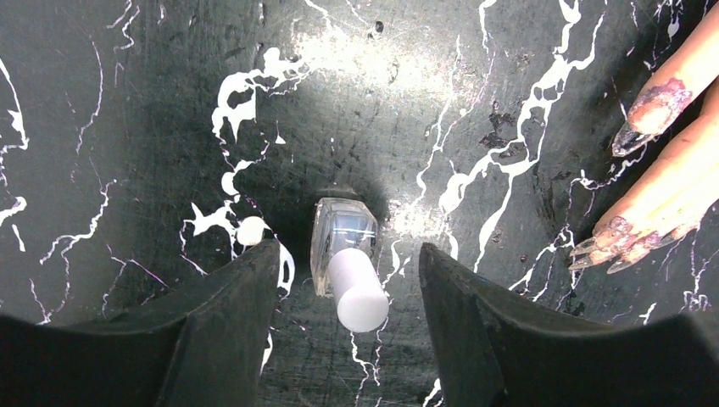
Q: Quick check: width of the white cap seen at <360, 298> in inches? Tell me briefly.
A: Approximately 0.6 inches.
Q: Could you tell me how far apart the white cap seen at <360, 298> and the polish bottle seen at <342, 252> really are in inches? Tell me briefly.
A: Approximately 1.1 inches.
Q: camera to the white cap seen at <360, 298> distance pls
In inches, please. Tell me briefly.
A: Approximately 4.2 inches.
